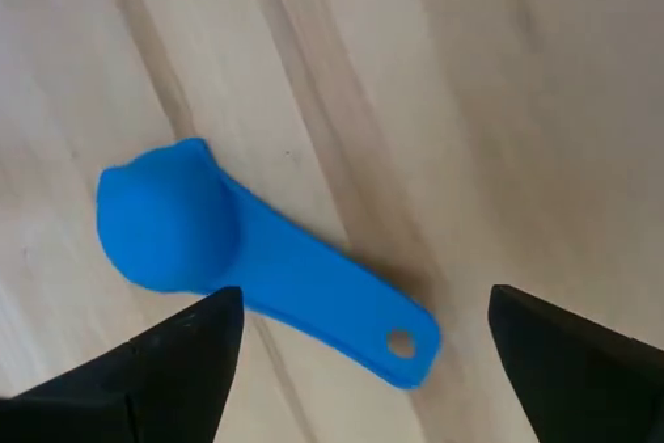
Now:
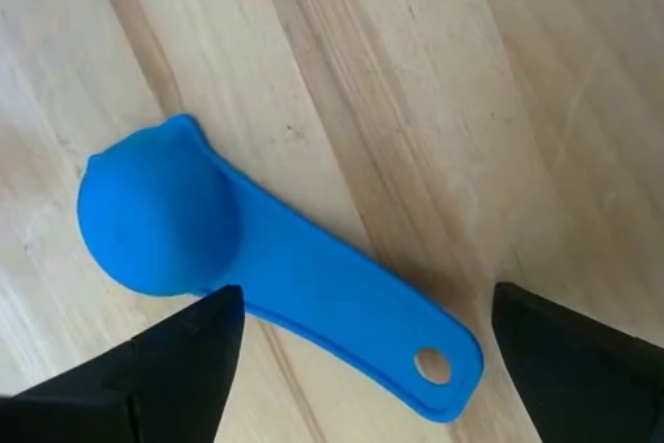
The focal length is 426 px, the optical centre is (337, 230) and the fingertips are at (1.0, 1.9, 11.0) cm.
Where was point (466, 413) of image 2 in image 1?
[426, 381]
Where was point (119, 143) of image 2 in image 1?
[135, 159]
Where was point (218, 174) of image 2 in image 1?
[223, 188]
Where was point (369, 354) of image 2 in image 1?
[347, 334]
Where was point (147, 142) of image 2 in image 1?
[161, 159]
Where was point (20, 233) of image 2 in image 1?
[19, 238]
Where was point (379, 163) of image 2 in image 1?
[358, 181]
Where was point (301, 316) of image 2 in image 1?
[291, 305]
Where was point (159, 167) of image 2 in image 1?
[171, 180]
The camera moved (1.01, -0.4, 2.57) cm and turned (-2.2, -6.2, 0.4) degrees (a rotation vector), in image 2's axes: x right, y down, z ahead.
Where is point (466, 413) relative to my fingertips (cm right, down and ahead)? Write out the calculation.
In image 1: (426, 381)
Lens distortion: small
With the camera's turn undone = (426, 381) rotated by (2.2, 6.2, -0.4) degrees = (475, 366)
Parallax in y = 366 - 413 = -47 px
Pixels from centre = 366 - 230 = 136 px
Depth = (focal length · move down - pixels from centre · move ahead) / parallax = (426 · (-0.4) - 136 · 2.57) / (-47) = (-170.4 - 349.52) / (-47) = -519.92 / (-47) = 11.1 cm
Right of the camera = (x - centre x) · depth / focal length = (466 - 337) · 11.1 / 426 = 3.4 cm
Down from the camera = (y - centre y) · depth / focal length = (413 - 230) · 11.1 / 426 = 4.8 cm
Offset = (right, down, depth) - fingertips = (3.4, 4.8, 11.1) - (1.0, 1.9, 11.0) = (2.4, 2.9, 0.1) cm
Would closing now pinch that exact spot? no
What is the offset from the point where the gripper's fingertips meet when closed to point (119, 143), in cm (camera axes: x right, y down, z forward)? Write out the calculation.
In image 1: (135, 159)
Lens distortion: small
With the camera's turn undone = (135, 159) rotated by (2.2, 6.2, -0.4) degrees = (187, 147)
Parallax in x = 187 - 119 = 68 px
Pixels from centre = 187 - 337 = -150 px
Depth = (focal length · move right - pixels from centre · move ahead) / parallax = (426 · 1.01 - (-150) · 2.57) / 68 = (430.26 - (-385.5)) / 68 = 815.76 / 68 = 12.0 cm
Right of the camera = (x - centre x) · depth / focal length = (119 - 337) · 12.0 / 426 = -6.1 cm
Down from the camera = (y - centre y) · depth / focal length = (143 - 230) · 12.0 / 426 = -2.5 cm
Offset = (right, down, depth) - fingertips = (-6.1, -2.5, 12.0) - (1.0, 1.9, 11.0) = (-7.1, -4.4, 1.0) cm
Would closing now pinch that exact spot? no
